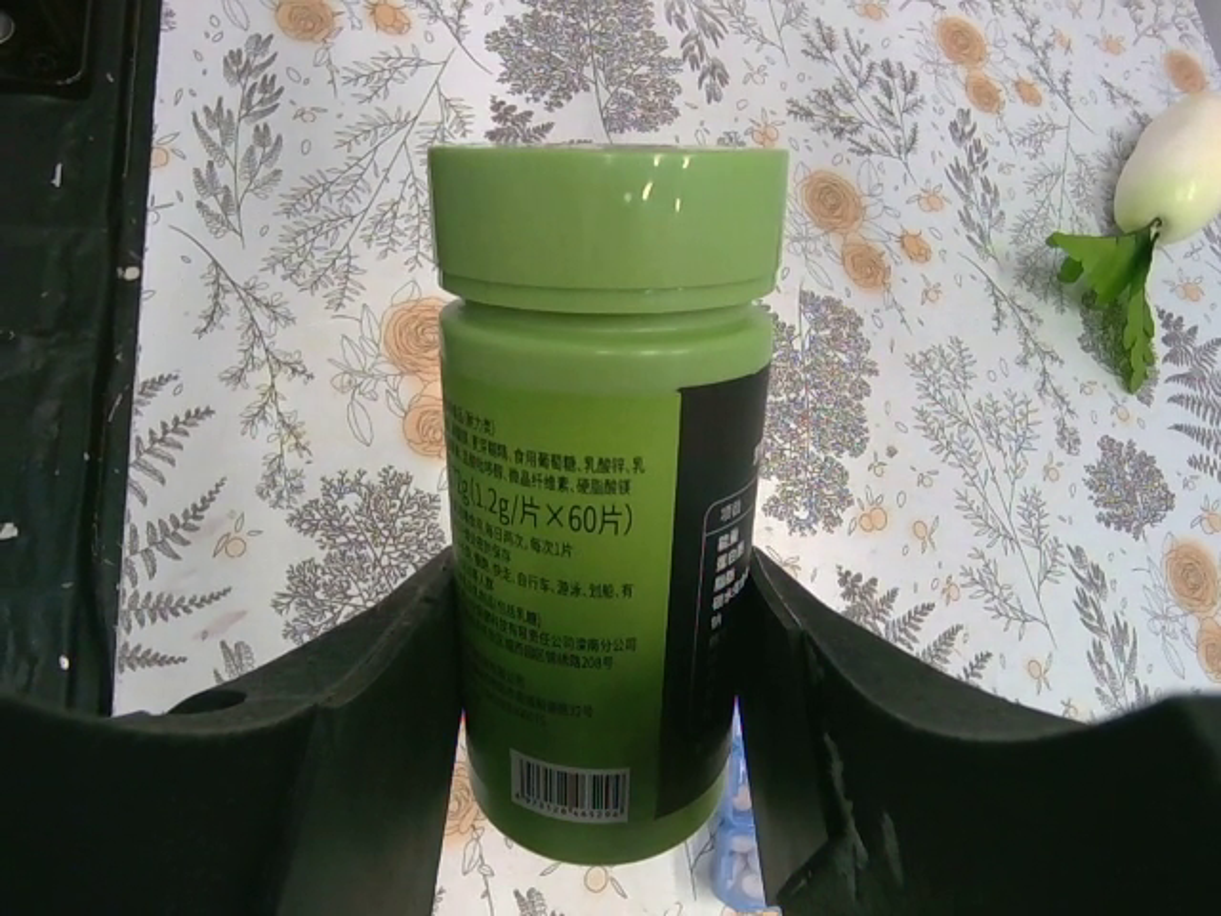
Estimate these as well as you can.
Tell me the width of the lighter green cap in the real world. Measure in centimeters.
1.8 centimeters
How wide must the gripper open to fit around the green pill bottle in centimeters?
4.5 centimeters
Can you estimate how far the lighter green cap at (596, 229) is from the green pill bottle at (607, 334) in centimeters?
1.2 centimeters
